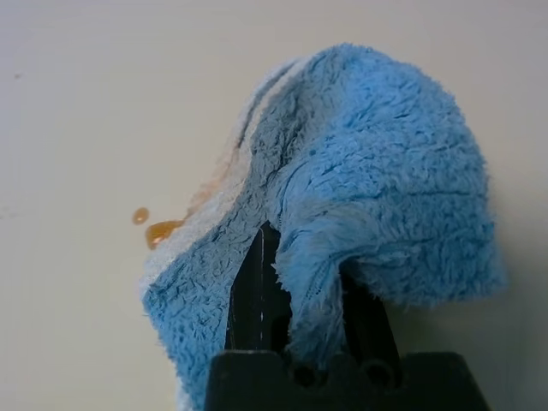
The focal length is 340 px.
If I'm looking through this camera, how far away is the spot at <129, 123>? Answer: 18.9 cm.
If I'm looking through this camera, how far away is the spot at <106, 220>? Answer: 16.6 cm.
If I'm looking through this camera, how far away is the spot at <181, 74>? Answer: 19.4 cm.
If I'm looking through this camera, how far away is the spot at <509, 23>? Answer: 14.8 cm.
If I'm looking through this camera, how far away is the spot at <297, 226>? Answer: 8.7 cm.
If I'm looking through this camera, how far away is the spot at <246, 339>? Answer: 7.7 cm.
